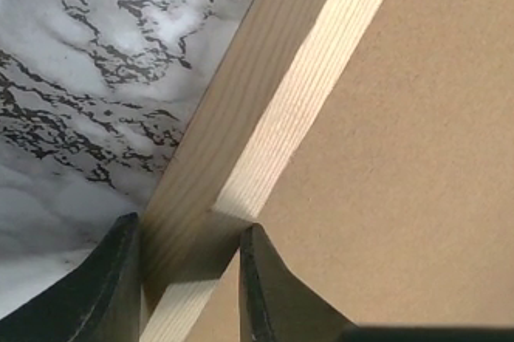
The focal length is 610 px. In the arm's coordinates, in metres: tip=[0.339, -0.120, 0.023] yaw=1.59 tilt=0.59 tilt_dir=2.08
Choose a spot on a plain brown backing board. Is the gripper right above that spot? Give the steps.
Plain brown backing board: pixel (513, 121)
Where the gripper would land: (193, 232)
Gap right in the picture: about 0.127 m
Gap up in the picture: about -0.008 m, after correcting for the viewing angle (in raw pixels, the point is above the landing spot)
Picture right, in the arm's axes = (cos(yaw), sin(yaw)) = (cos(1.59), sin(1.59)) = (-0.019, 1.000)
Picture up, in the arm's axes = (-sin(yaw), cos(yaw)) = (-1.000, -0.019)
Move = gap right * picture right + gap up * picture up = 0.127 * (-0.019, 1.000) + (-0.008) * (-1.000, -0.019) = (0.006, 0.127) m
Target = tip + move = (0.339, -0.120) + (0.006, 0.127) = (0.345, 0.007) m
Length of the move = sqrt(0.006^2 + 0.127^2) = 0.127 m
Lined up (within 0.02 m)? 0.127 >= 0.02, so no
